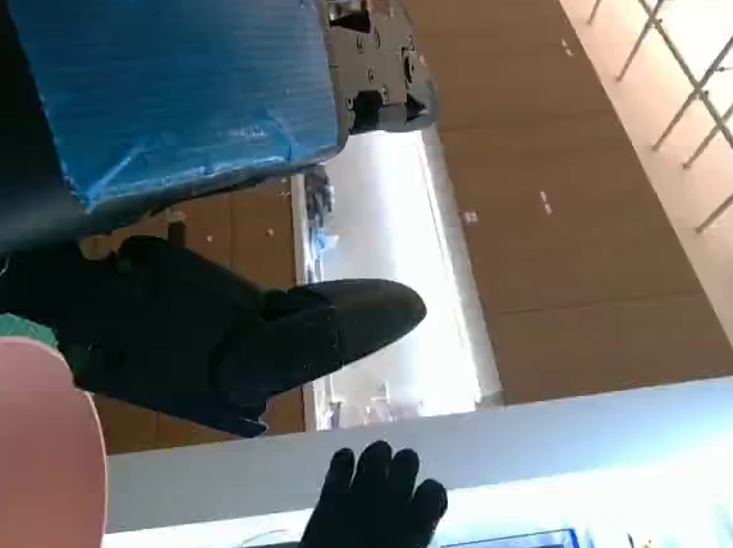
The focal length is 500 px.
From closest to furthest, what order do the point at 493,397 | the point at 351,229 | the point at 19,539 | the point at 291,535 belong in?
the point at 19,539
the point at 291,535
the point at 493,397
the point at 351,229

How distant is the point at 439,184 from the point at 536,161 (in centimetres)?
41.8

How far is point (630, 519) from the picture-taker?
1028 millimetres

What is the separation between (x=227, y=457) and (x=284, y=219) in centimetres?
130.2

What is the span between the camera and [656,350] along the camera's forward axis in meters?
1.64

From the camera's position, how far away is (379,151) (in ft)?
8.93

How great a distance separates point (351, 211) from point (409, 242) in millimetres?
362

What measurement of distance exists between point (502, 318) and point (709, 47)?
223.7 centimetres

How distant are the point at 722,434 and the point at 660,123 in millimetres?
2364

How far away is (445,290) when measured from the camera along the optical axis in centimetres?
221.1

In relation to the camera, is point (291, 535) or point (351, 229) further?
point (351, 229)

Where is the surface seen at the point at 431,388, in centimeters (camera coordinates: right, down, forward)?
(26.9, 47.6, 208.6)

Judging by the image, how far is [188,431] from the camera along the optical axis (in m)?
1.66

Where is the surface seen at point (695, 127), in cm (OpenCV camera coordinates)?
(179.5, -80.4, 275.5)

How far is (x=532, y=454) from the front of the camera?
3.096 ft

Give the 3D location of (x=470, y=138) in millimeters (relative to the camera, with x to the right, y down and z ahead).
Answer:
(458, -602, 2231)

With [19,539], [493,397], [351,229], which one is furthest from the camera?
[351,229]

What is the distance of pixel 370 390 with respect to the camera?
2.13m

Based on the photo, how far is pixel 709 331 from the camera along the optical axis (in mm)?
1664

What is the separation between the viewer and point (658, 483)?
99.1 centimetres

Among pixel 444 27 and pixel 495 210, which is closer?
pixel 495 210

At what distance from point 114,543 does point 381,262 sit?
1.67m
